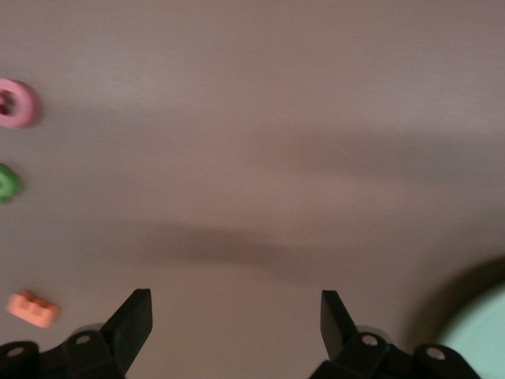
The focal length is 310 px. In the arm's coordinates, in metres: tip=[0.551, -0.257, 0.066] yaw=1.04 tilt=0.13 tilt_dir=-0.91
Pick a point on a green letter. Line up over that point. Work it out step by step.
Green letter: pixel (6, 182)
Where the gripper would land: (246, 253)
Error right in the image ≈ -0.178 m
Error up in the image ≈ 0.058 m
Image right, in the arm's axes = (cos(yaw), sin(yaw)) = (cos(1.04), sin(1.04)) = (0.506, 0.862)
Image up, in the arm's axes = (-sin(yaw), cos(yaw)) = (-0.862, 0.506)
Move = error right * image right + error up * image up = -0.178 * (0.506, 0.862) + 0.058 * (-0.862, 0.506) = (-0.140, -0.124) m
Goal = tip + move = (0.551, -0.257) + (-0.140, -0.124) = (0.411, -0.381) m
Length of the move = sqrt((-0.140)^2 + (-0.124)^2) = 0.187 m
Lined up to begin with (within 0.02 m)? 0.187 >= 0.02, so no
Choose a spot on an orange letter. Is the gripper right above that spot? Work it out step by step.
Orange letter: pixel (33, 309)
Where the gripper would land: (246, 253)
Error right in the image ≈ -0.179 m
Error up in the image ≈ -0.049 m
Image right, in the arm's axes = (cos(yaw), sin(yaw)) = (cos(1.04), sin(1.04)) = (0.506, 0.862)
Image up, in the arm's axes = (-sin(yaw), cos(yaw)) = (-0.862, 0.506)
Move = error right * image right + error up * image up = -0.179 * (0.506, 0.862) + (-0.049) * (-0.862, 0.506) = (-0.048, -0.179) m
Goal = tip + move = (0.551, -0.257) + (-0.048, -0.179) = (0.503, -0.436) m
Length of the move = sqrt((-0.048)^2 + (-0.179)^2) = 0.185 m
Lined up (within 0.02 m)? 0.185 >= 0.02, so no
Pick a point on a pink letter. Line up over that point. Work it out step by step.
Pink letter: pixel (16, 104)
Where the gripper would land: (246, 253)
Error right in the image ≈ -0.163 m
Error up in the image ≈ 0.114 m
Image right, in the arm's axes = (cos(yaw), sin(yaw)) = (cos(1.04), sin(1.04)) = (0.506, 0.862)
Image up, in the arm's axes = (-sin(yaw), cos(yaw)) = (-0.862, 0.506)
Move = error right * image right + error up * image up = -0.163 * (0.506, 0.862) + 0.114 * (-0.862, 0.506) = (-0.181, -0.083) m
Goal = tip + move = (0.551, -0.257) + (-0.181, -0.083) = (0.370, -0.340) m
Length of the move = sqrt((-0.181)^2 + (-0.083)^2) = 0.199 m
Lined up to begin with (within 0.02 m)? 0.199 >= 0.02, so no
